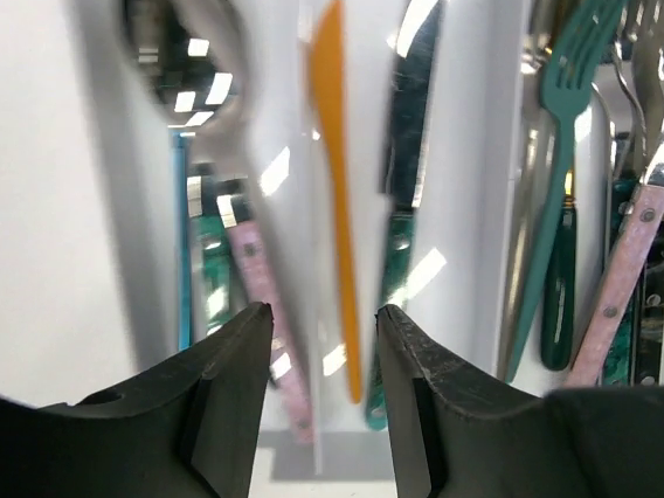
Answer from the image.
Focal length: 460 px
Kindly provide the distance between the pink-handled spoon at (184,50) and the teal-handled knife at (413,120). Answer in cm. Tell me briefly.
roughly 9.5cm
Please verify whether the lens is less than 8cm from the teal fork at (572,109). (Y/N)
N
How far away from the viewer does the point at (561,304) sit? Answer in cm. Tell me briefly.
About 21.2cm.
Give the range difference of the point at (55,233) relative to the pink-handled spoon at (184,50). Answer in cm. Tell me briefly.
I'd say 5.3cm.
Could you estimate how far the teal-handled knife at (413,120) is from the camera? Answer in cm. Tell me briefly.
I'd say 19.6cm.
